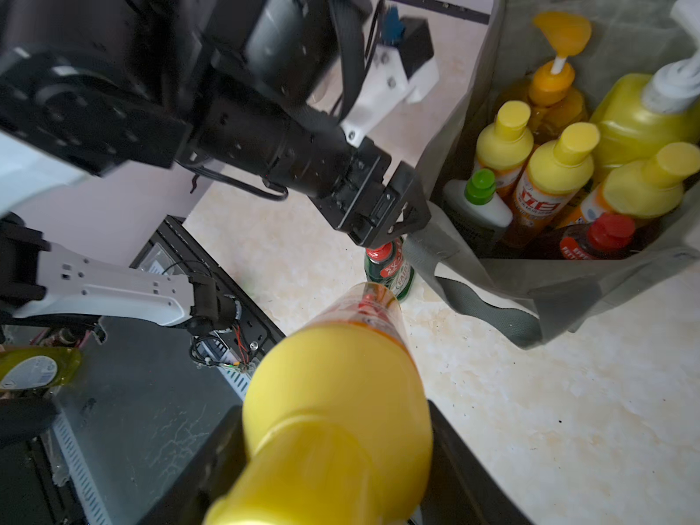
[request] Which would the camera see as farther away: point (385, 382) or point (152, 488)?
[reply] point (152, 488)
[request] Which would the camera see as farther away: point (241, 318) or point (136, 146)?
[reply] point (241, 318)
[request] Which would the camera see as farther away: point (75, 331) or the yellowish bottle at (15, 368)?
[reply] point (75, 331)
